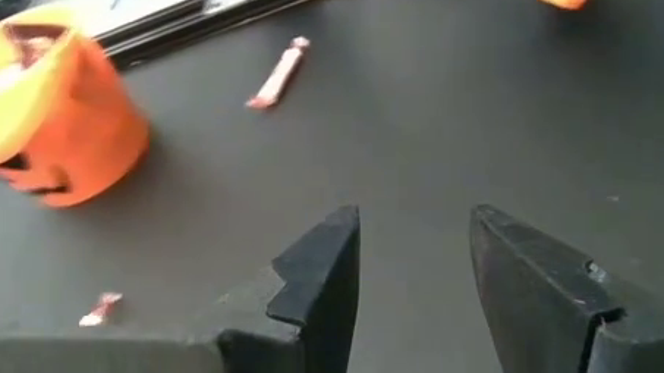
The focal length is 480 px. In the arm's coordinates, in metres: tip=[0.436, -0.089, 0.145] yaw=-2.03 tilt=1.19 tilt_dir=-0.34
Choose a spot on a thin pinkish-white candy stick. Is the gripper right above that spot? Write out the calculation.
Thin pinkish-white candy stick: pixel (266, 99)
Where the gripper would land: below the picture
Offset right in the picture ~ -0.145 m
Offset up in the picture ~ 0.259 m
Picture right, in the arm's axes = (cos(yaw), sin(yaw)) = (cos(-2.03), sin(-2.03)) = (-0.443, -0.896)
Picture up, in the arm's axes = (-sin(yaw), cos(yaw)) = (0.896, -0.443)
Move = offset right * picture right + offset up * picture up = -0.145 * (-0.443, -0.896) + 0.259 * (0.896, -0.443) = (0.296, 0.015) m
New position = tip + move = (0.436, -0.089) + (0.296, 0.015) = (0.732, -0.074) m
Distance to move = sqrt(0.296**2 + 0.015**2) = 0.296 m
Lined up (within 0.02 m)? 0.296 >= 0.02, so no
